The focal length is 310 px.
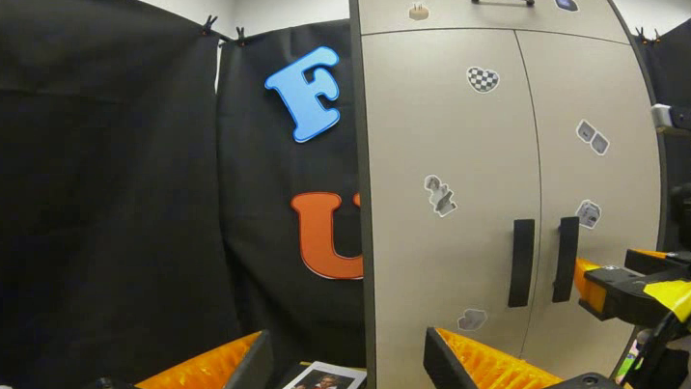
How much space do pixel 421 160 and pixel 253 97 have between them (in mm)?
748

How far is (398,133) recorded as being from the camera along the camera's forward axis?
1.382 ft

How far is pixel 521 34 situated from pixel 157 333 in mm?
1113

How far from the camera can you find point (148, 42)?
0.659m

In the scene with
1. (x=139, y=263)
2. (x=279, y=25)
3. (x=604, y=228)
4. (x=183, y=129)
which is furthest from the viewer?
(x=279, y=25)

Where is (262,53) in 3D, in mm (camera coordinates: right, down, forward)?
(-293, -559, 950)

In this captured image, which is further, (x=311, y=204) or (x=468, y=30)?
(x=311, y=204)

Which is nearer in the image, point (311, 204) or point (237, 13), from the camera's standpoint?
point (311, 204)

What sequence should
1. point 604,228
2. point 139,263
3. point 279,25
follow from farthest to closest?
point 279,25 → point 139,263 → point 604,228

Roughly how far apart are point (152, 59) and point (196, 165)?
39.7 centimetres

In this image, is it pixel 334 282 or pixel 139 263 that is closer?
pixel 139 263

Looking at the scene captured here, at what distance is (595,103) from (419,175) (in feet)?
1.076

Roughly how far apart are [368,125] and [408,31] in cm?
19.1

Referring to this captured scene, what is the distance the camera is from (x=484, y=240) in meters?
0.402

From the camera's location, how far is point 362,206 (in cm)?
43.9

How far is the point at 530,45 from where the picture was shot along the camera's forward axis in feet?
1.207

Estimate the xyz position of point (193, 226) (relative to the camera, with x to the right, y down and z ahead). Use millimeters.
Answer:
(-445, 103, 823)

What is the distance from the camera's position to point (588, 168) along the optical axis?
361mm

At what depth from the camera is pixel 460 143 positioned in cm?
40.3

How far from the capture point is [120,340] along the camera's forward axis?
1.806ft

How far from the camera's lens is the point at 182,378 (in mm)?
85

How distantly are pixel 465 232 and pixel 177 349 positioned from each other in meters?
0.851

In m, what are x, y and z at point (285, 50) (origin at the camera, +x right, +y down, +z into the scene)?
(-0.206, -0.552, 0.928)
